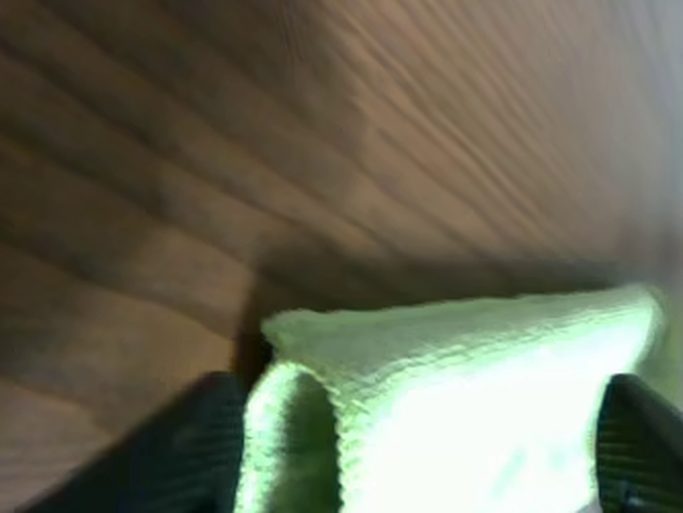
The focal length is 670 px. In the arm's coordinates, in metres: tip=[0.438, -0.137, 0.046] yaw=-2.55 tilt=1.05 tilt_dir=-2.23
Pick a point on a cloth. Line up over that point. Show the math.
Cloth: at (423, 405)
Going straight down, the gripper lands at: (157, 322)
Gap right in the picture ≈ 0.053 m
Gap up in the picture ≈ -0.034 m
Picture right, in the arm's axes = (cos(yaw), sin(yaw)) = (cos(-2.55), sin(-2.55)) = (-0.830, -0.558)
Picture up, in the arm's axes = (-sin(yaw), cos(yaw)) = (0.558, -0.830)
Move = gap right × picture right + gap up × picture up = 0.053 × (-0.830, -0.558) + (-0.034) × (0.558, -0.830) = (-0.063, -0.001) m
Goal = tip + move = (0.438, -0.137) + (-0.063, -0.001) = (0.375, -0.138) m
Distance to move = √((-0.063)² + (-0.001)²) = 0.063 m
Lined up already (within 0.02 m)? 0.063 ≥ 0.02, so no
